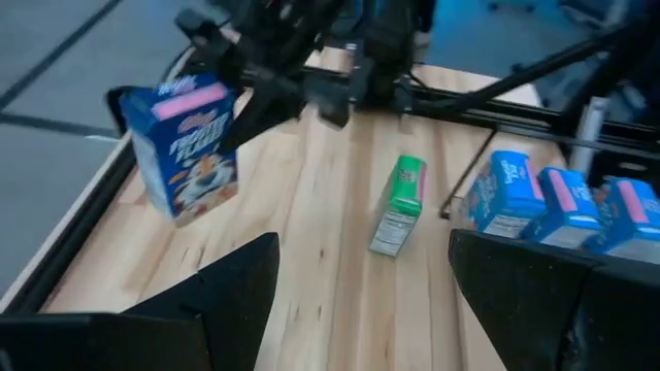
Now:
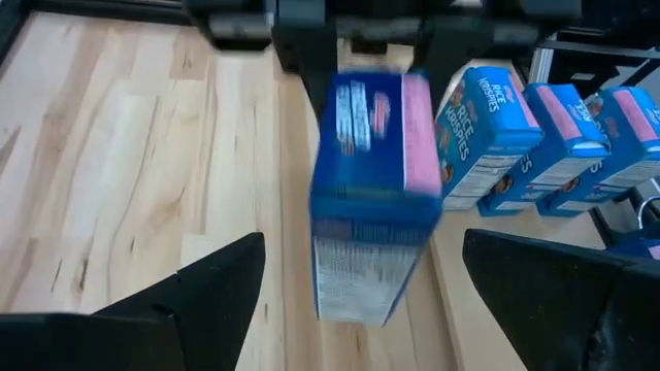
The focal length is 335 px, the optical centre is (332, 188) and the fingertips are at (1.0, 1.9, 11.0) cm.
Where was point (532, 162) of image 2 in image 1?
[542, 227]
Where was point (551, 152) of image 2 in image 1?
[555, 220]
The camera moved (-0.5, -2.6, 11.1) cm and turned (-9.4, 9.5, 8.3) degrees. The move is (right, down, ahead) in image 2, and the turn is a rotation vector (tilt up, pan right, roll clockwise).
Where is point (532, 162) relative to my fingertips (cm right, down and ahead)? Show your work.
Match in image 1: (542, 227)
Lens distortion: small
With the camera's turn undone = (542, 227) rotated by (9.4, -9.5, -8.3) degrees = (471, 147)
Disparity in x = 471 - 532 = -61 px
Pixels from centre = 471 - 332 = 139 px
Depth = (focal length * move right - pixels from centre * move ahead) / disparity = (335 * (-0.5) - 139 * 11.1) / (-61) = (-167.5 - 1542.9) / (-61) = -1710.4 / (-61) = 28.0 cm
Right of the camera ≈ 16.9 cm
Down from the camera ≈ -2.2 cm
From the fingertips = (right, down, depth) - fingertips = (16.9, -2.2, 28.0) - (1.0, 1.9, 11.0) = (15.9, -4.1, 17.0) cm
Between the fingers? no
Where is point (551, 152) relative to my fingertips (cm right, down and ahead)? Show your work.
Match in image 1: (555, 220)
Lens distortion: small
With the camera's turn undone = (555, 220) rotated by (9.4, -9.5, -8.3) degrees = (481, 139)
Disparity in x = 481 - 551 = -70 px
Pixels from centre = 481 - 332 = 149 px
Depth = (focal length * move right - pixels from centre * move ahead) / disparity = (335 * (-0.5) - 149 * 11.1) / (-70) = (-167.5 - 1653.9) / (-70) = -1821.4 / (-70) = 26.0 cm
Right of the camera = (x - centre x) * depth / focal length = (551 - 332) * 26.0 / 335 = 17.0 cm
Down from the camera = (y - centre y) * depth / focal length = (152 - 188) * 26.0 / 335 = -2.8 cm
From the fingertips = (right, down, depth) - fingertips = (17.0, -2.8, 26.0) - (1.0, 1.9, 11.0) = (16.0, -4.7, 15.0) cm
Between the fingers? no
